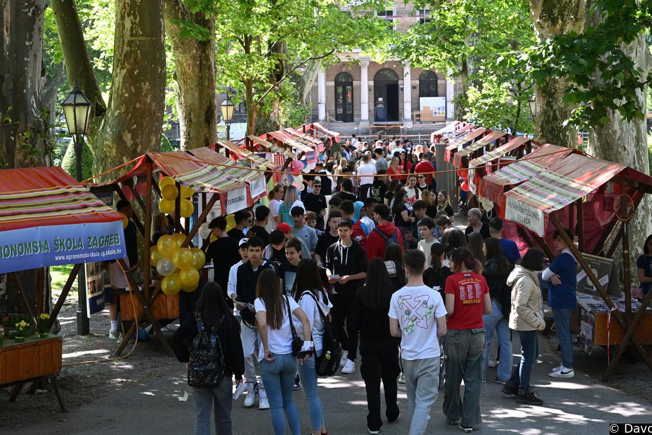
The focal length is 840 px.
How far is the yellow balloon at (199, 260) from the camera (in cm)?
1092.2
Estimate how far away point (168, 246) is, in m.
10.828
